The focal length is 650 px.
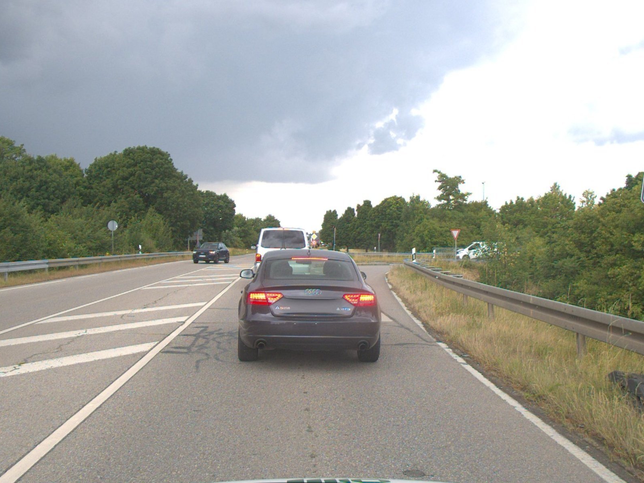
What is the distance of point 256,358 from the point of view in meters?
8.08

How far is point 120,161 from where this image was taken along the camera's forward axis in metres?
77.5

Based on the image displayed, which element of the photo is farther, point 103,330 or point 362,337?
point 103,330

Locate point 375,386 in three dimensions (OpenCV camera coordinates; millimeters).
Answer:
(572, 1478, 6973)

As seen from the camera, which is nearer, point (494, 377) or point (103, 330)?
point (494, 377)

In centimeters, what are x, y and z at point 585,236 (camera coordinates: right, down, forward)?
(1216, -21, 3040)

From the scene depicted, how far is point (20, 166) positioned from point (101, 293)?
52.3m

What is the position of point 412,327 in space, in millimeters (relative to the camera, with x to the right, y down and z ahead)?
(1646, 1494, 11926)

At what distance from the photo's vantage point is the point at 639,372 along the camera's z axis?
5.87m

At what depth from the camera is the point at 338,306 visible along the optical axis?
740 centimetres

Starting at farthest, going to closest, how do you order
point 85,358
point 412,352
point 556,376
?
1. point 412,352
2. point 85,358
3. point 556,376

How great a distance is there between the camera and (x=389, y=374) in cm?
755

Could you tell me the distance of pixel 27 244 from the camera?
27.6 metres

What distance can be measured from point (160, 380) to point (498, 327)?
16.8 ft

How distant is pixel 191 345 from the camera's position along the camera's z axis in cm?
956

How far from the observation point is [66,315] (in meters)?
12.9

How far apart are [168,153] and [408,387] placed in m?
74.0

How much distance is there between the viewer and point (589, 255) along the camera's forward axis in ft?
102

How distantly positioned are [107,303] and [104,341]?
612cm

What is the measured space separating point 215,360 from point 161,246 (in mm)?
52777

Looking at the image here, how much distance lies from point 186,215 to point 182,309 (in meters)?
58.1

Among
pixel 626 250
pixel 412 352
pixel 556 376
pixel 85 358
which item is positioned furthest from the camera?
pixel 626 250

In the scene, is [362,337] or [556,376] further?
[362,337]
